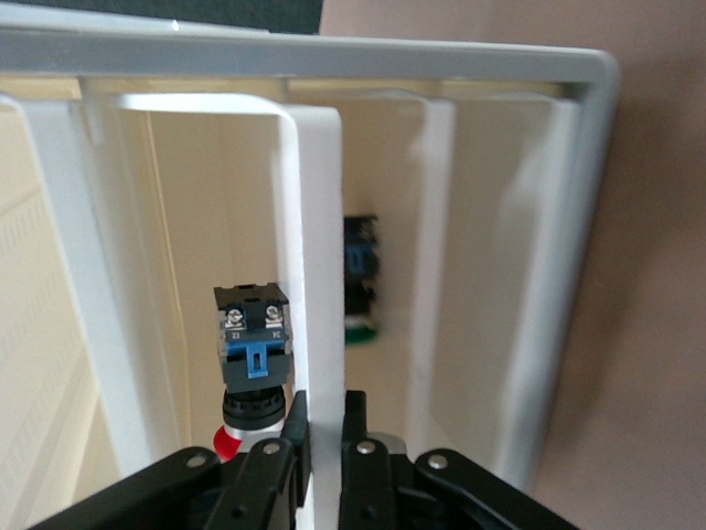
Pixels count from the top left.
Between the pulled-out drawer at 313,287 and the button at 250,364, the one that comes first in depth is the pulled-out drawer.
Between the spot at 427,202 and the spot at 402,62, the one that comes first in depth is the spot at 402,62.
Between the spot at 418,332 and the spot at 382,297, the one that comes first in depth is the spot at 418,332.
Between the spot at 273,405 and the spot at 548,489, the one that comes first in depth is the spot at 273,405.
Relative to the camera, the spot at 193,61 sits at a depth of 12 cm.
